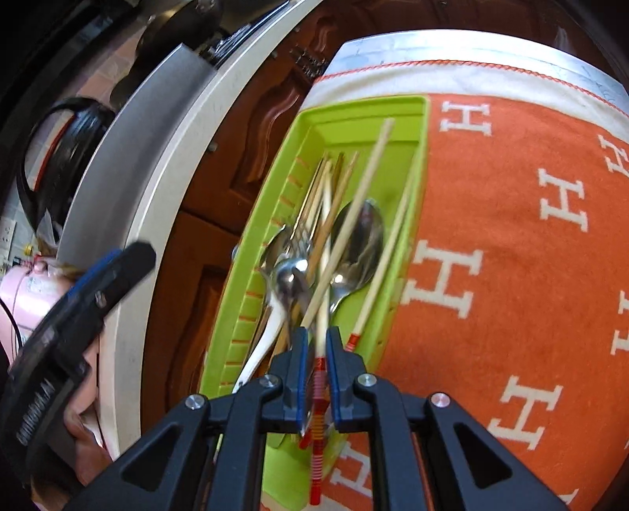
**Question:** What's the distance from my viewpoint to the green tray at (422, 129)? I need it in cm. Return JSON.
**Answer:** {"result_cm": 11.8}

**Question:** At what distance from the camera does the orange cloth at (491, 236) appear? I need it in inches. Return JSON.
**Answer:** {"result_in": 4.9}

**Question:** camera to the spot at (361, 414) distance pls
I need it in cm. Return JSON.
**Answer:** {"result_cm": 6.6}

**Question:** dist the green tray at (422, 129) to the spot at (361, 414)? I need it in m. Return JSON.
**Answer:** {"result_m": 0.151}

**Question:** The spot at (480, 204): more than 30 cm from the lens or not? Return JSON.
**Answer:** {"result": false}

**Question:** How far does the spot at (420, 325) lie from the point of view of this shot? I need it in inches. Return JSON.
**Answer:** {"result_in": 5.4}

